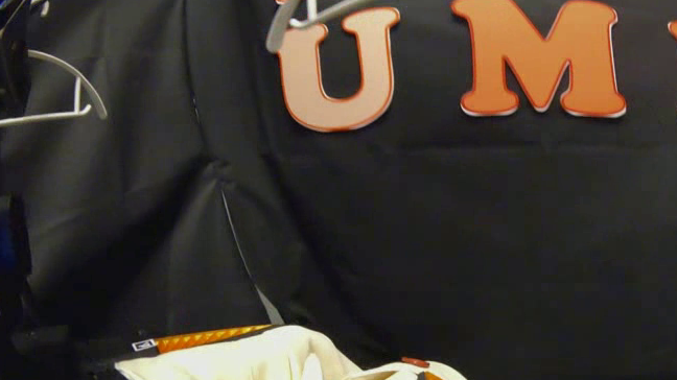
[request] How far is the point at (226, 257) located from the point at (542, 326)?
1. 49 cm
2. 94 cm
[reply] 2
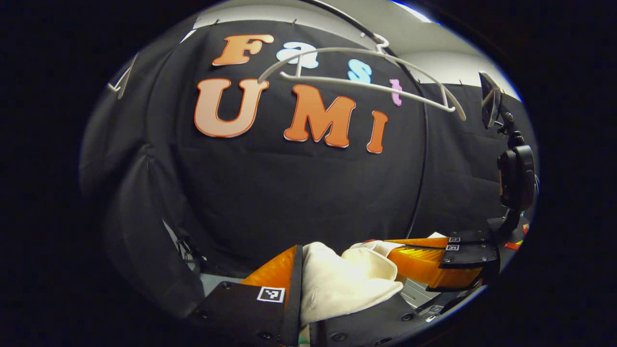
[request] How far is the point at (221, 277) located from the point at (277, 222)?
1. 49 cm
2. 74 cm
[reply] 2
